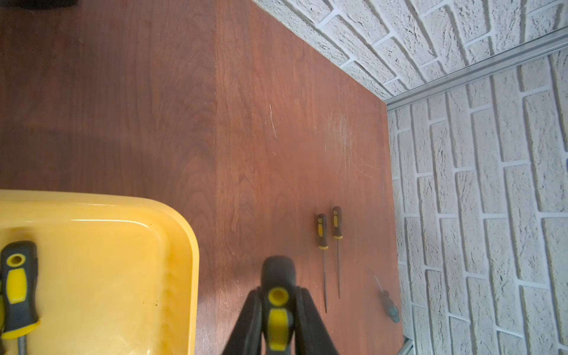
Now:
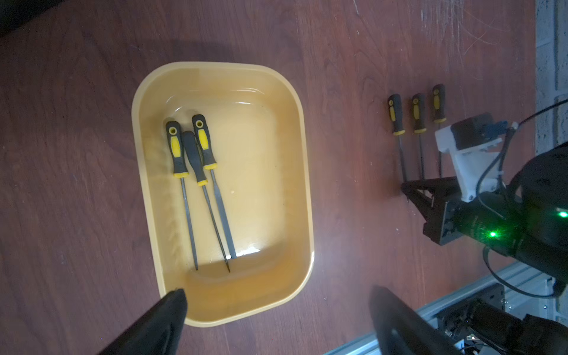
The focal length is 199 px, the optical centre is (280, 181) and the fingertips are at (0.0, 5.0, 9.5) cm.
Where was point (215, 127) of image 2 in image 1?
[63, 254]
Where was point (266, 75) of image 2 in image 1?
[154, 209]
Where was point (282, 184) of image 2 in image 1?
[161, 331]
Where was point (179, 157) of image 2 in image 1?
out of view
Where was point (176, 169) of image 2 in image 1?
out of view
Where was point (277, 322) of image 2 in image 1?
out of view
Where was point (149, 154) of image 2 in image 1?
out of view
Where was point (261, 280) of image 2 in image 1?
out of view
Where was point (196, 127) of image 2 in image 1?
[6, 266]
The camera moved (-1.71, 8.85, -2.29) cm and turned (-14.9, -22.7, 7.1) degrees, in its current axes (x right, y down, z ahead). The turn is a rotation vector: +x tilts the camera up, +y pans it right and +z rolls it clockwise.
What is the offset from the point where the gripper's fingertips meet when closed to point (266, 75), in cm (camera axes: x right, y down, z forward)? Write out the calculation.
Same point in image 1: (154, 209)
Lens distortion: small, but non-square pixels can throw off triangulation
Depth by eye ~ 21.3 cm
Right of the camera ~ -1.5 cm
Down from the camera ~ -10.6 cm
From the fingertips = (right, down, depth) - fingertips = (-1.5, -10.6, 21.3) - (0.0, 5.0, 9.5) = (-1.5, -15.6, 11.8) cm
Between the fingers? no
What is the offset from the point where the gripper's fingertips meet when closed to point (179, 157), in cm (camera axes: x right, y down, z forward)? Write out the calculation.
Same point in image 1: out of view, so can't triangulate
Depth by eye ~ 23.4 cm
Right of the camera ~ -11.9 cm
Down from the camera ~ -2.6 cm
From the fingertips = (right, down, depth) - fingertips = (-11.9, -2.6, 23.4) - (0.0, 5.0, 9.5) = (-11.9, -7.6, 13.9) cm
Between the fingers? no
